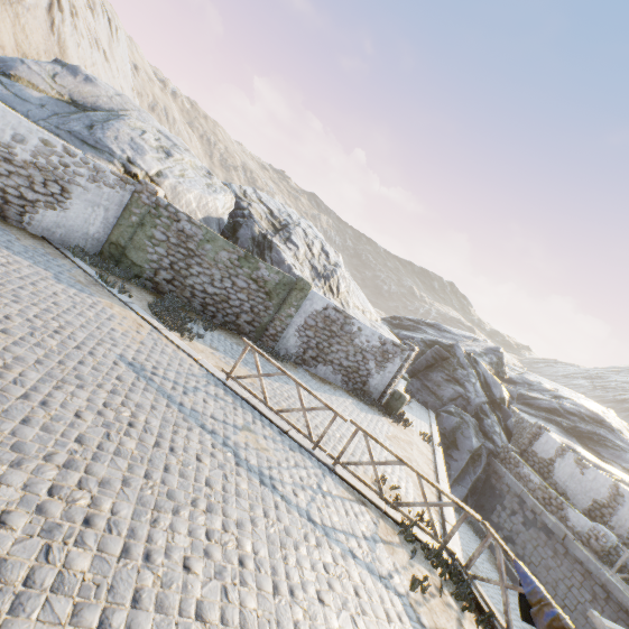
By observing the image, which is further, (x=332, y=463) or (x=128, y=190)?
(x=128, y=190)

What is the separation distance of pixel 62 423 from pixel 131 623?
2924 millimetres

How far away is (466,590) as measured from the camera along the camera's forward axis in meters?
6.99

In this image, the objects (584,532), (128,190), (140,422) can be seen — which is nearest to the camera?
(140,422)

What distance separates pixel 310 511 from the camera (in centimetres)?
671

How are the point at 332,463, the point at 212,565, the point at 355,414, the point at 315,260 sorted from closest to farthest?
the point at 212,565 < the point at 332,463 < the point at 355,414 < the point at 315,260

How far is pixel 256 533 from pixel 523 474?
18993 mm

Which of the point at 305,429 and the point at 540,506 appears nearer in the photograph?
the point at 305,429

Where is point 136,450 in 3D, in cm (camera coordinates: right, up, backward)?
(-275, -209, -564)

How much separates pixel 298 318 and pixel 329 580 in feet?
32.4

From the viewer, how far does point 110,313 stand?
941 centimetres

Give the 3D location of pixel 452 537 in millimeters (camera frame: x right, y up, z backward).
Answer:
(3345, -5395, -8713)

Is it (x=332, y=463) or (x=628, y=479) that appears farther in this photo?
(x=628, y=479)

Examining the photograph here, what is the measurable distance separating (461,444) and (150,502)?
20.1 metres

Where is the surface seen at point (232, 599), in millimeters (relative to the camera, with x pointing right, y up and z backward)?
(-977, -3398, -4363)

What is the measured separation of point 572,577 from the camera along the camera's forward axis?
47.7 ft

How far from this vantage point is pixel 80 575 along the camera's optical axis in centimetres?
369

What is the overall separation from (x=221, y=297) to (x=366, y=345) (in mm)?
6421

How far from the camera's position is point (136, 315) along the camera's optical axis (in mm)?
10216

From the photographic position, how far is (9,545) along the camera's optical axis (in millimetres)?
3581

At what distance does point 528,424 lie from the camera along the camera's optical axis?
2206 centimetres

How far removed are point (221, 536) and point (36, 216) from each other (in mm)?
11352

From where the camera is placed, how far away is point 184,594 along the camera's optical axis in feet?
13.4
